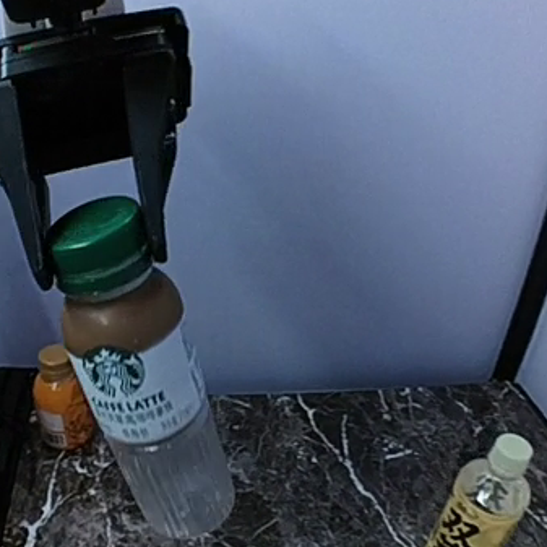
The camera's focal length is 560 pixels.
Should the camera pan left to bring the yellow-labelled bottle at (484, 508) to the centre of the shot? -> No
If we cropped this photo down to only its right half, would the yellow-labelled bottle at (484, 508) still be in it? -> Yes
If this were one lens of a stereo pair, which would show the larger disparity between left and right images: the dark green cap at (99, 244) or the yellow-labelled bottle at (484, 508)? -> The dark green cap
If this photo were printed and then turned round through a full circle, which side would the dark green cap at (99, 244) be on, left or right? -> Left
If a gradient fades the image to black at its top edge, which of the yellow-labelled bottle at (484, 508) or the dark green cap at (99, 244) would be dimmed more? -> The dark green cap
